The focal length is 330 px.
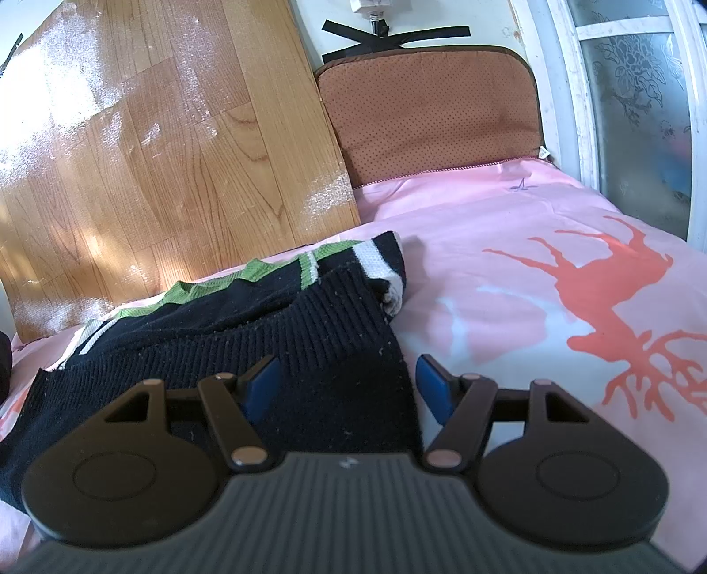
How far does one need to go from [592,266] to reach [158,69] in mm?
577

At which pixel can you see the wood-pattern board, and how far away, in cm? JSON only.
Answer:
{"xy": [146, 146], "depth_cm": 39.8}

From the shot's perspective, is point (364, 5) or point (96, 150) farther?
point (96, 150)

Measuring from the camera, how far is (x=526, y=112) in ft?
1.158

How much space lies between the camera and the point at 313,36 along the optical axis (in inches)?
13.42

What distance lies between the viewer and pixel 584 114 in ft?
1.079

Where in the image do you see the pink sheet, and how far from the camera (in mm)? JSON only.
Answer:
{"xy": [508, 230], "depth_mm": 287}

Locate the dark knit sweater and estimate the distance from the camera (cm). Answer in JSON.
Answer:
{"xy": [248, 327], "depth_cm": 24.5}

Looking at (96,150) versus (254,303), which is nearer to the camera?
(254,303)

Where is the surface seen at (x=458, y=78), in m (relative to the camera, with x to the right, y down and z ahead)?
(0.142, -0.270, 0.344)

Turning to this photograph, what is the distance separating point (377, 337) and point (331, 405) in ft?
0.149

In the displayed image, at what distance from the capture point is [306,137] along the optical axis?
1.284ft

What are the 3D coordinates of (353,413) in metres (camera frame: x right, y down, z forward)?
(0.003, 0.061, 0.154)

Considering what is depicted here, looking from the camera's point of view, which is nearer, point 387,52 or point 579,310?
point 579,310

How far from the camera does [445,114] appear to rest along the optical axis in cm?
36.5

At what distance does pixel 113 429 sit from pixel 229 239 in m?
0.431

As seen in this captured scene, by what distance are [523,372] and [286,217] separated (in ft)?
1.198

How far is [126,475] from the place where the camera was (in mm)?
45

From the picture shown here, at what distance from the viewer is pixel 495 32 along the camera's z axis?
31.7 cm

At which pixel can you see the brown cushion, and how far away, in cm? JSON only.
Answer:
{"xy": [433, 111], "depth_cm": 36.5}

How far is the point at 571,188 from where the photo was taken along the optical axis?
328 mm
